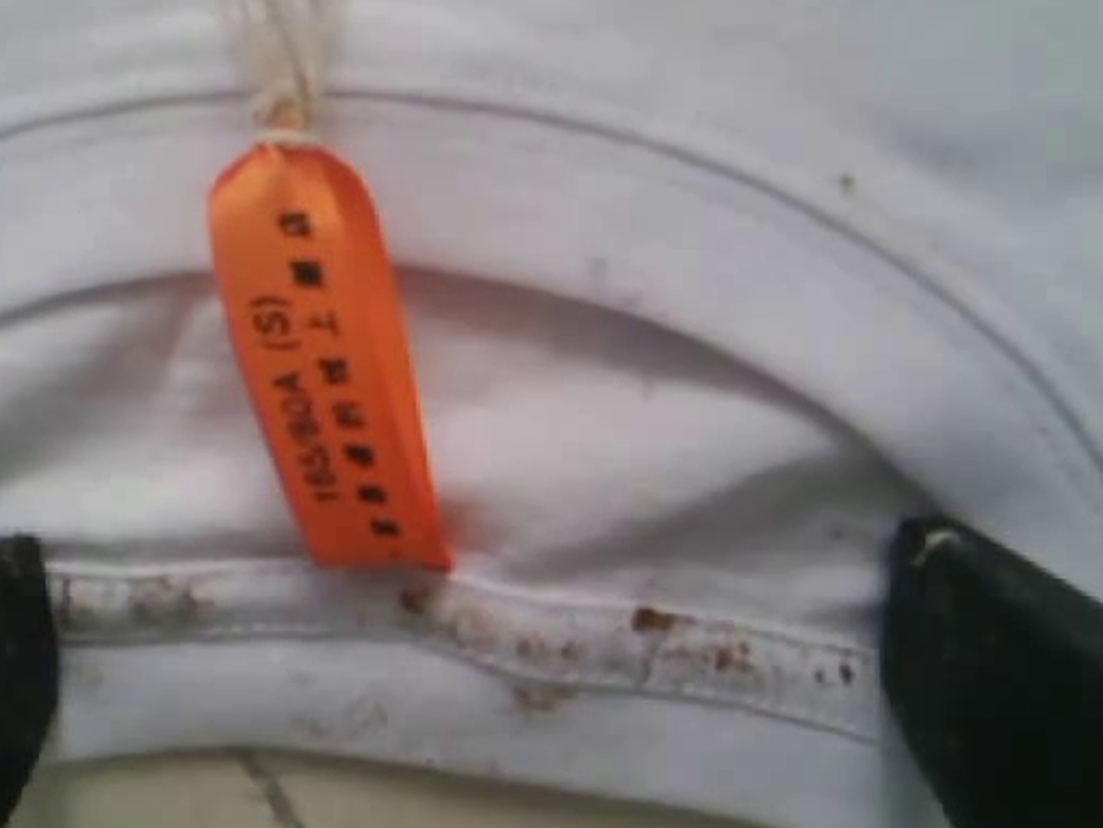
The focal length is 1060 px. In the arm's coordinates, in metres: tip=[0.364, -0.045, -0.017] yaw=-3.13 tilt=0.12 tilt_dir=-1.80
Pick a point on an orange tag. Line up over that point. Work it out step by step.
Orange tag: pixel (306, 278)
Where the gripper would land: (466, 595)
Gap right in the picture ≈ -0.016 m
Gap up in the picture ≈ 0.039 m
Picture right, in the arm's axes = (cos(yaw), sin(yaw)) = (cos(-3.13), sin(-3.13)) = (-1.000, -0.012)
Picture up, in the arm's axes = (-sin(yaw), cos(yaw)) = (0.012, -1.000)
Move = gap right × picture right + gap up × picture up = -0.016 × (-1.000, -0.012) + 0.039 × (0.012, -1.000) = (0.016, -0.039) m
New position = tip + move = (0.364, -0.045) + (0.016, -0.039) = (0.380, -0.084) m
Distance to move = √(0.016² + (-0.039)²) = 0.042 m
Lined up before moving (within 0.02 m)? 0.042 ≥ 0.02, so no
